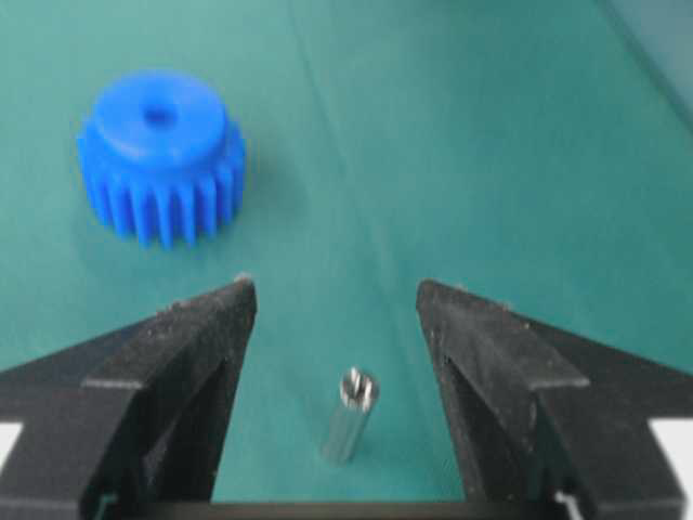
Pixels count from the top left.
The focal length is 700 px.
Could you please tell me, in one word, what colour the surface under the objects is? Green
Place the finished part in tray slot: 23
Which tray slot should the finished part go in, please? Slot 23
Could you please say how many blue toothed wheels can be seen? Just one
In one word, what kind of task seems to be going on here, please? Assembly
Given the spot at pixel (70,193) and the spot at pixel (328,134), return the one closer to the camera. The spot at pixel (70,193)
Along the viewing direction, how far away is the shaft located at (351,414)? Around 211 millimetres
